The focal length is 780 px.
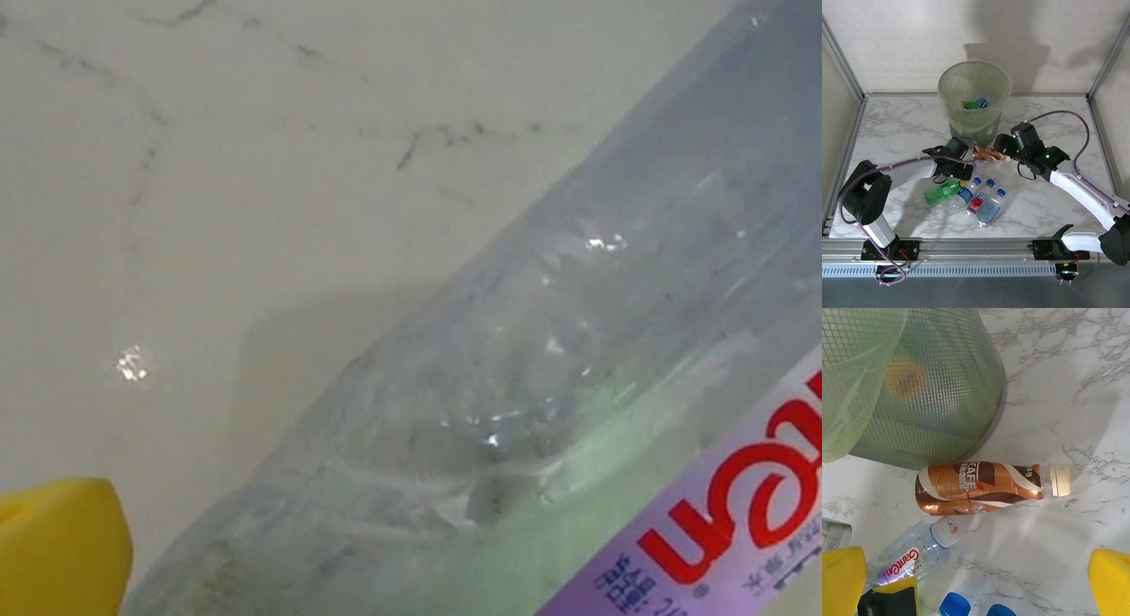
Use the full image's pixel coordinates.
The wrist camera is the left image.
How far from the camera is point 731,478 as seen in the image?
74 millimetres

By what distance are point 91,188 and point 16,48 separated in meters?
0.03

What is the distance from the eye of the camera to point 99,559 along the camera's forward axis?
9.5 centimetres

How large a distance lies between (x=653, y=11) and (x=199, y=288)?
86 mm

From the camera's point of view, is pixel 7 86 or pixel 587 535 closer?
pixel 587 535

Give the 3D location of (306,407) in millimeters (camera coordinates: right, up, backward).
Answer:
(-17, -16, -132)

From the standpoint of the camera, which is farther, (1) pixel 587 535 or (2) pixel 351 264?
(2) pixel 351 264

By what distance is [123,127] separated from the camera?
0.424ft

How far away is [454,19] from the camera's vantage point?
0.403 ft

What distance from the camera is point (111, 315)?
13.3cm

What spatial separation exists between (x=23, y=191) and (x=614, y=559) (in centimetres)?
10.9

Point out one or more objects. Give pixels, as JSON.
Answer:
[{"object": "clear bottle", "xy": [650, 407]}]

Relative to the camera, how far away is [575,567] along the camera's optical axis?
0.265 ft

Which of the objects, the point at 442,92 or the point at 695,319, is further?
the point at 442,92

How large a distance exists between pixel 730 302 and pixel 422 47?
0.07 m

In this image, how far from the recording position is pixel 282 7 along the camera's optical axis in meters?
0.12

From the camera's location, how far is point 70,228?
132mm

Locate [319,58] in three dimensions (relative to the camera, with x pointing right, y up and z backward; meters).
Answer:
(-0.014, 0.040, -0.125)
